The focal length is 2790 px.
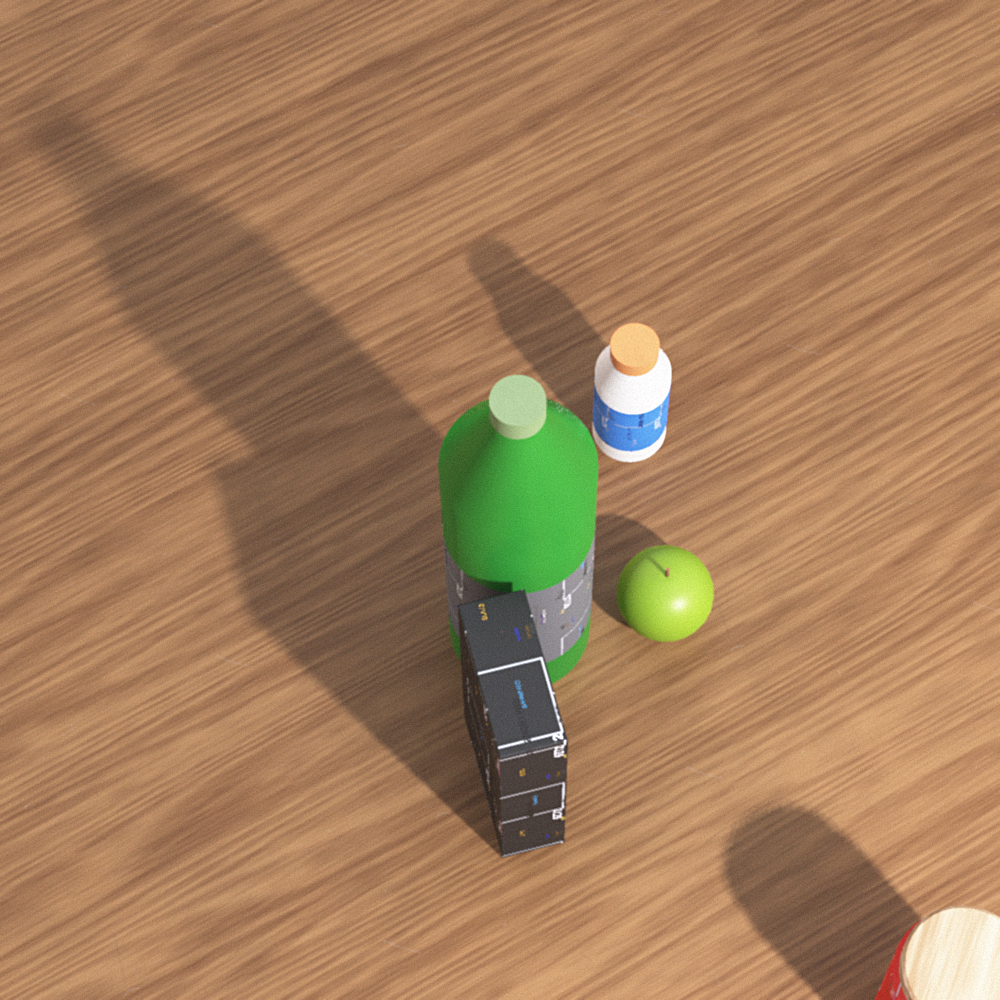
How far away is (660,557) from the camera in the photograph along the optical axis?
1.706 m

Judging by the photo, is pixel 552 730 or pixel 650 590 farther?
pixel 650 590

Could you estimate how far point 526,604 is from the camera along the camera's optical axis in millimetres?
1556

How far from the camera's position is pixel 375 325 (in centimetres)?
183.5

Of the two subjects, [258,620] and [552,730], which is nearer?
[552,730]

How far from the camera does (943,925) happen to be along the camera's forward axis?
1.526 m

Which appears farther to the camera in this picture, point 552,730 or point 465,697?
point 465,697

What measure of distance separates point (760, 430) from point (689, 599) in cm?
15.6

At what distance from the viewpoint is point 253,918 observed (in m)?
1.668

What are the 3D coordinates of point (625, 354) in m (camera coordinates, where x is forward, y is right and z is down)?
(1.694, 0.076, -0.088)

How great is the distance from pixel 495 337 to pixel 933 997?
0.548 m

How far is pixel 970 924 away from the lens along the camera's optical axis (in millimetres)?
1526

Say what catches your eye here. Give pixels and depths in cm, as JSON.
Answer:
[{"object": "box", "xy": [513, 722], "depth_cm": 152.7}]

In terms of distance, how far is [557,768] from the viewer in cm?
155.9

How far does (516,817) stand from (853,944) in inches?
8.62

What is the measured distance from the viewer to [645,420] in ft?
5.711

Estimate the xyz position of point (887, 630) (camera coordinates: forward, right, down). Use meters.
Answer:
(1.741, 0.241, 0.081)

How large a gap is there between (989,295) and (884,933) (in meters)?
0.442
